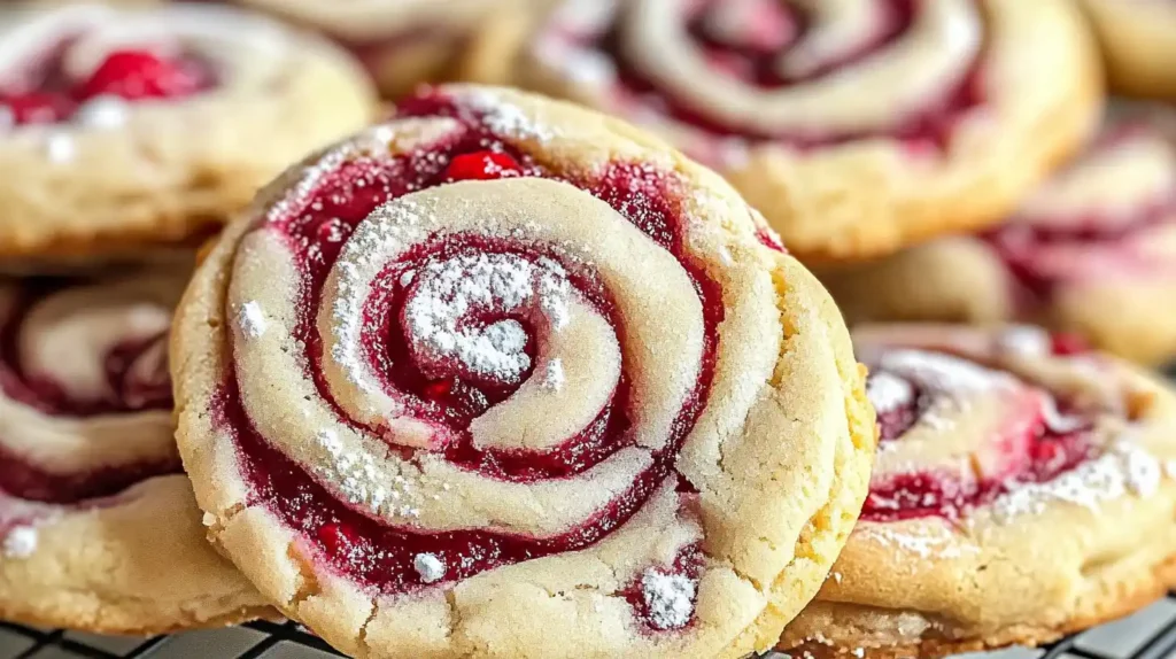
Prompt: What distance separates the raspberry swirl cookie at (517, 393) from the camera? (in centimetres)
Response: 19.9 cm.

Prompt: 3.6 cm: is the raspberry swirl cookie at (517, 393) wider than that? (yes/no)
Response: Yes.

